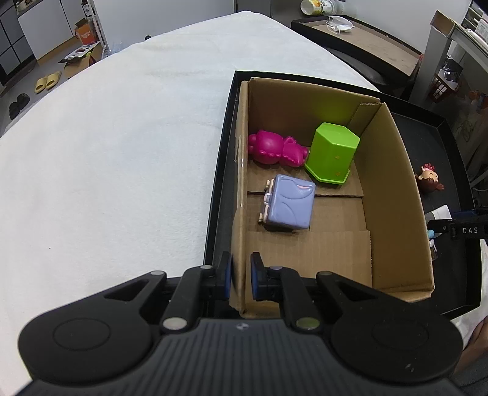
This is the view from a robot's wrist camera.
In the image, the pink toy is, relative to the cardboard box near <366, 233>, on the left.
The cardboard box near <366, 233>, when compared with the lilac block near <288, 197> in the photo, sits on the right.
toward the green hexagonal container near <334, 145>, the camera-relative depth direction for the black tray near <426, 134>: closer
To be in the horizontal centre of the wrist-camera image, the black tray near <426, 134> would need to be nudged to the left.
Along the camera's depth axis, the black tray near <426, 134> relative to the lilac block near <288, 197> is farther.
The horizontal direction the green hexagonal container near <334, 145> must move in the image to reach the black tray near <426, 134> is right.
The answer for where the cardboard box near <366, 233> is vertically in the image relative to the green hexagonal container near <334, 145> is down.
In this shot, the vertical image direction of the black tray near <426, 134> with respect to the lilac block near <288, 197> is up.
